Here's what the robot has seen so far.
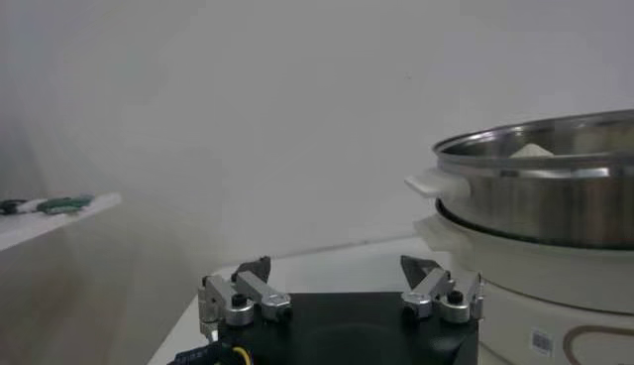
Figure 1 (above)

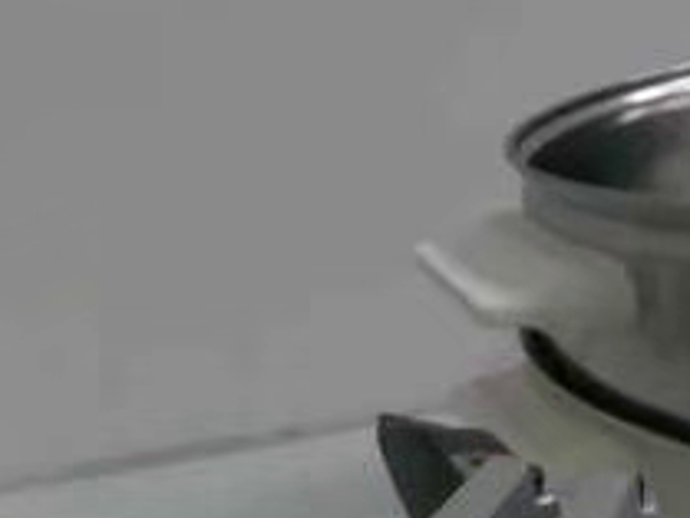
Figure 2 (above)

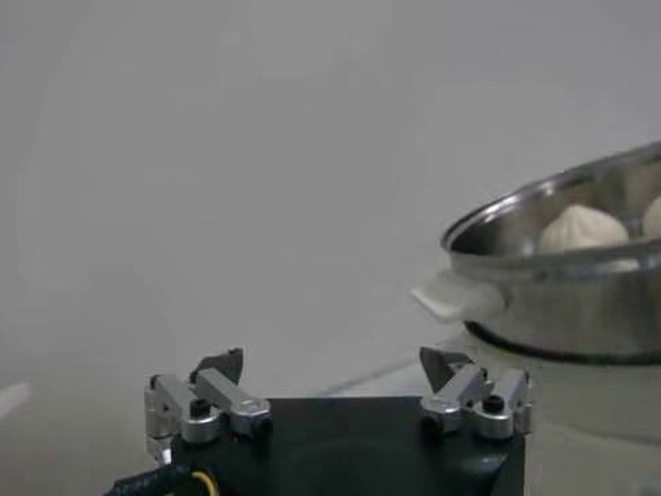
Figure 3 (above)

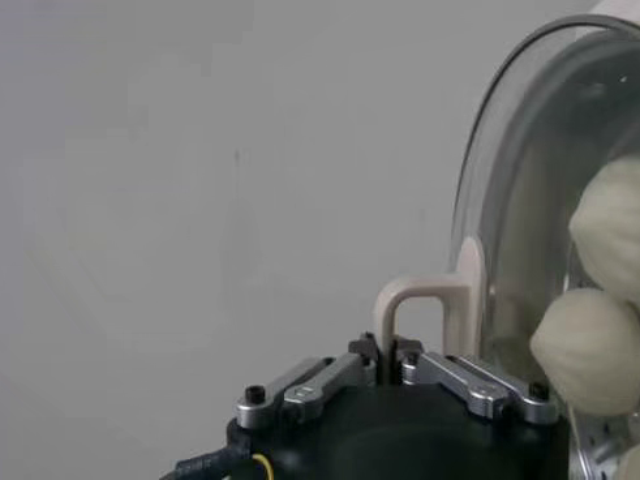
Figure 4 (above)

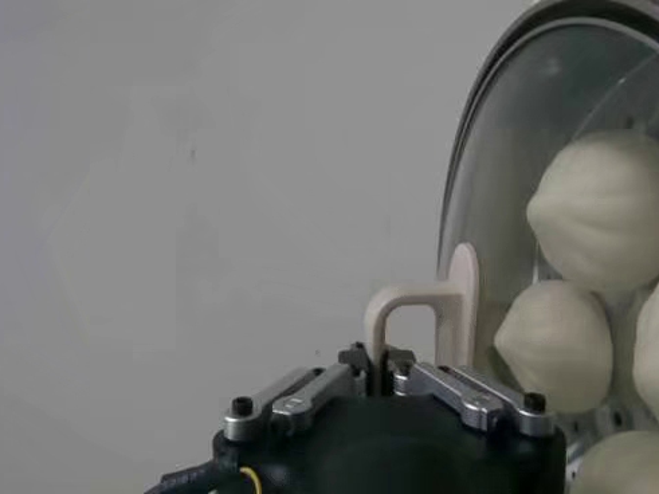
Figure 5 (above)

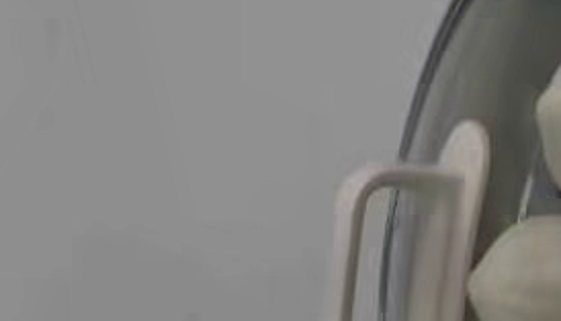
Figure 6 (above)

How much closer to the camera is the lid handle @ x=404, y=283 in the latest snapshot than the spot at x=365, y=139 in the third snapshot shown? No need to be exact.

28cm.

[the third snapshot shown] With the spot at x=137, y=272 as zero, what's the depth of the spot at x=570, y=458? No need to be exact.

-32cm.

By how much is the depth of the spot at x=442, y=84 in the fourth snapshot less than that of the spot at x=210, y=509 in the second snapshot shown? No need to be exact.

16cm.

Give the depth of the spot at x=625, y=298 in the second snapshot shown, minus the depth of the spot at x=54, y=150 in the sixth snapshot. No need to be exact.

-19cm.

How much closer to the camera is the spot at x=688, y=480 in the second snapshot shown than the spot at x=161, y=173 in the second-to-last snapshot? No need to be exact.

16cm.

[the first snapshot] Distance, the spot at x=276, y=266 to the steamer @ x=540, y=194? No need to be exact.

52cm.

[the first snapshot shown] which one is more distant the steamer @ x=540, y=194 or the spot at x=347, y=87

The spot at x=347, y=87.

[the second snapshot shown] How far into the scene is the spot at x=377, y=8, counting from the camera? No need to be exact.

67cm.

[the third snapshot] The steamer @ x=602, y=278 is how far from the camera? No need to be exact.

25cm.

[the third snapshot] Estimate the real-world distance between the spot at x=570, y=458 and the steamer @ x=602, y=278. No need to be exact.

15cm.

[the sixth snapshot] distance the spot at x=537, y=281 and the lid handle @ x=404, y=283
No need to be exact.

8cm.

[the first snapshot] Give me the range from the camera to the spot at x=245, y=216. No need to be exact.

70cm.

